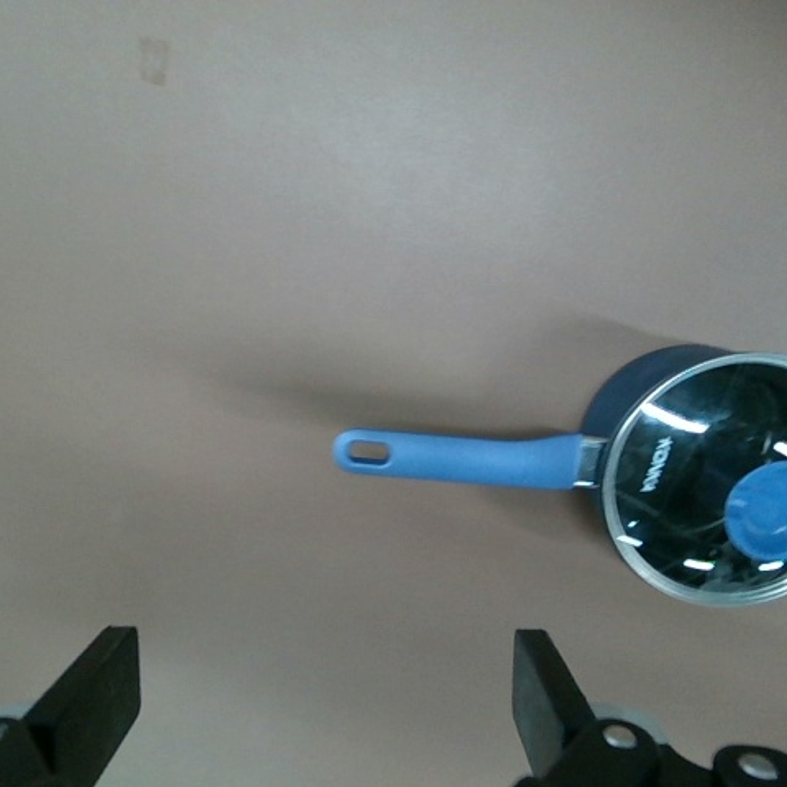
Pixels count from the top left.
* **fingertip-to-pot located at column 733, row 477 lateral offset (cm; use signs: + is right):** +24
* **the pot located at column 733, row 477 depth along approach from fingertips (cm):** 23
